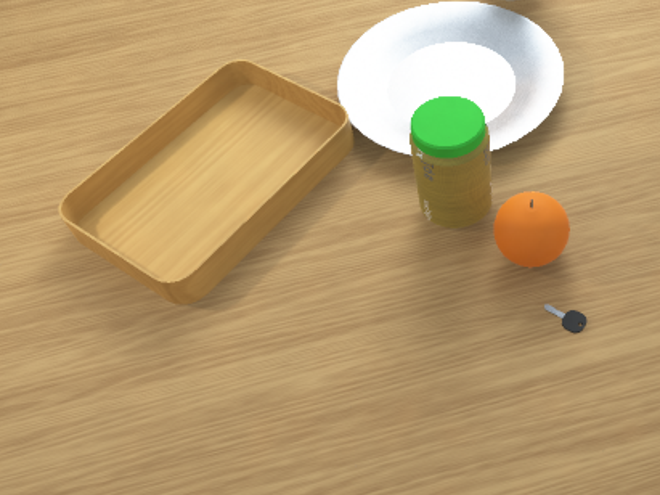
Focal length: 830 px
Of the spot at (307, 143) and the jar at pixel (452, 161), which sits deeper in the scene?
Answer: The spot at (307, 143)
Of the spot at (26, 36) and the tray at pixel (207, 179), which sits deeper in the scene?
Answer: The spot at (26, 36)
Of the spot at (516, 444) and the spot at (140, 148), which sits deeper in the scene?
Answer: The spot at (140, 148)
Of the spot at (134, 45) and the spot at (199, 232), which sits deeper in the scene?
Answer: The spot at (134, 45)
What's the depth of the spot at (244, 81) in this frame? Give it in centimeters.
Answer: 96.2 centimeters
